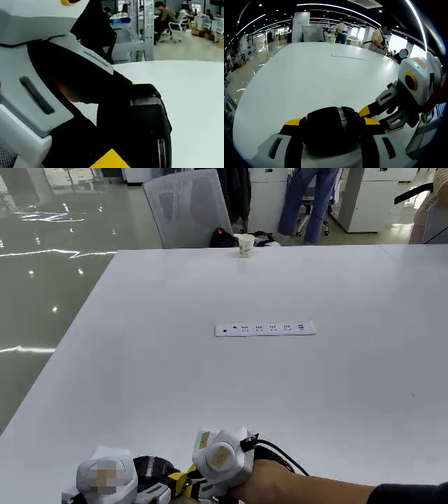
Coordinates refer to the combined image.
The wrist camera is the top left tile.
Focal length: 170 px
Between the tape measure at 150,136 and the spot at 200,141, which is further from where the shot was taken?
spot at 200,141
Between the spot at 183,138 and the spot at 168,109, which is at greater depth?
spot at 168,109
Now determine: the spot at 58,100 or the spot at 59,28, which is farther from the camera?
spot at 59,28
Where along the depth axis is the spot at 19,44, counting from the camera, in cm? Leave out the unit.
9.9
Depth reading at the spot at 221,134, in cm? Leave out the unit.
17.9
